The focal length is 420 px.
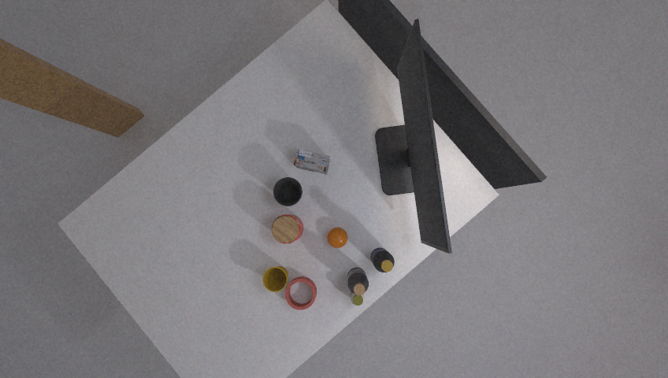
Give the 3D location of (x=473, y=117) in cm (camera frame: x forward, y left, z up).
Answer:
(125.2, -41.2, 21.0)

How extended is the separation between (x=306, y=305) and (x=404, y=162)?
54.4 cm

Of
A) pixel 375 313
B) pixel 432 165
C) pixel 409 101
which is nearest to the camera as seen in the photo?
pixel 432 165

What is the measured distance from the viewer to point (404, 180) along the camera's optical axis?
135.8cm

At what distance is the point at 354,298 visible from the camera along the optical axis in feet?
4.115

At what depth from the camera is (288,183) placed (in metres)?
1.347

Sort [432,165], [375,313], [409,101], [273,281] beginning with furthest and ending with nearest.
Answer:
[375,313], [273,281], [409,101], [432,165]

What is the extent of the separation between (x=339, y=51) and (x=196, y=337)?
1.032 m

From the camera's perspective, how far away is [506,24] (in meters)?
2.249

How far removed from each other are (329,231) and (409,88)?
49.5cm

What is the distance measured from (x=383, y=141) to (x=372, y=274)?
1.402 ft

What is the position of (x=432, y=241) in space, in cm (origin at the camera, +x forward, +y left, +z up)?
(107.4, -24.8, -13.2)

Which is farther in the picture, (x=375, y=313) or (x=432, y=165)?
(x=375, y=313)

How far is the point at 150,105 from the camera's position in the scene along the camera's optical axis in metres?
2.268

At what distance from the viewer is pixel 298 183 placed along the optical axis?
4.207 ft

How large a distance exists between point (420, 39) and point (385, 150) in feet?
1.540

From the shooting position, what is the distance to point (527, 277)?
2173mm

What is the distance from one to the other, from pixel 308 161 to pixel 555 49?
1.699m

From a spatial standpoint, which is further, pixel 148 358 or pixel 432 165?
pixel 148 358

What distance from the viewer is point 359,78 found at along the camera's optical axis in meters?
1.390

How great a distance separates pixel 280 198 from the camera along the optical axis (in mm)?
1308

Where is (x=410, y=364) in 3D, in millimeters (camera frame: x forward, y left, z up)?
(2162, -387, -892)

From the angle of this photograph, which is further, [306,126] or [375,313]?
[375,313]
